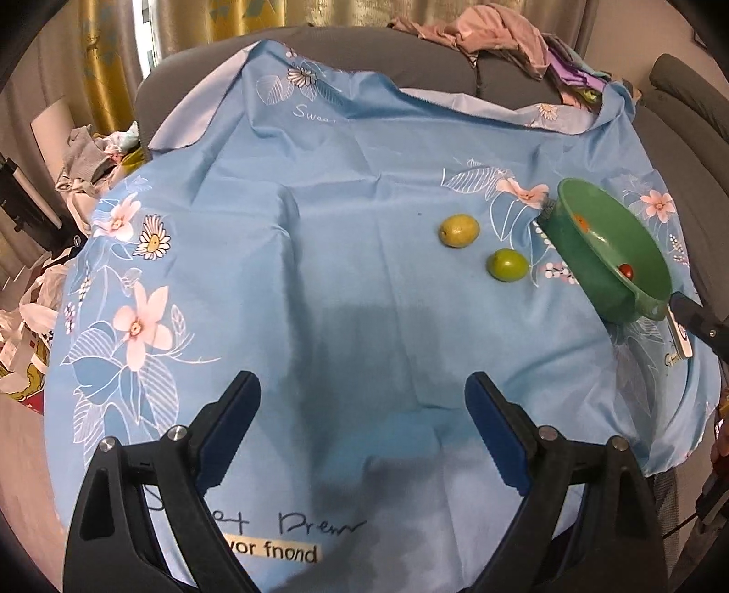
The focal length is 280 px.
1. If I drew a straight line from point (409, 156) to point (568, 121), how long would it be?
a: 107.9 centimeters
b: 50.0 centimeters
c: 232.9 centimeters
b
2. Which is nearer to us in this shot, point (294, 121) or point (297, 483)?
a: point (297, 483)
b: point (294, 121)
a
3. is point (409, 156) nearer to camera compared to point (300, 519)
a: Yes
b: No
b
